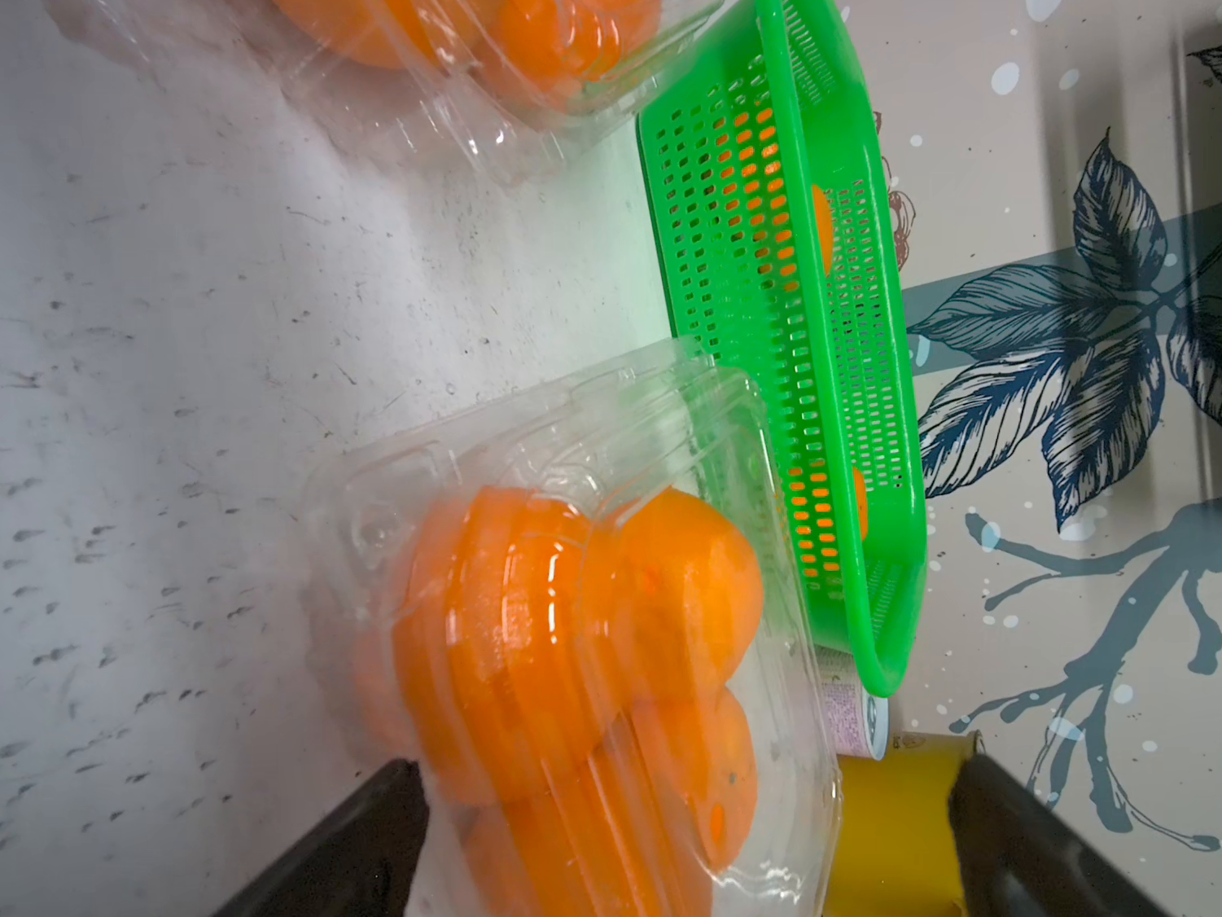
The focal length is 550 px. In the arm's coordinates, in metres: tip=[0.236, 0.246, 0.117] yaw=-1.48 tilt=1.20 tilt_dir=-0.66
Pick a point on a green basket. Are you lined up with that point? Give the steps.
Green basket: pixel (751, 137)
Spot straight below the gripper: (347, 731)
Error right in the image ≈ 0.102 m
Error up in the image ≈ 0.238 m
Image right, in the arm's axes = (cos(yaw), sin(yaw)) = (cos(-1.48), sin(-1.48)) = (0.091, -0.996)
Image up, in the arm's axes = (-sin(yaw), cos(yaw)) = (0.996, 0.091)
Move = error right * image right + error up * image up = 0.102 * (0.091, -0.996) + 0.238 * (0.996, 0.091) = (0.246, -0.080) m
Goal = tip + move = (0.236, 0.246) + (0.246, -0.080) = (0.482, 0.166) m
Distance to move = sqrt(0.246^2 + (-0.080)^2) = 0.259 m
Lined up (within 0.02 m)? 0.259 >= 0.02, so no
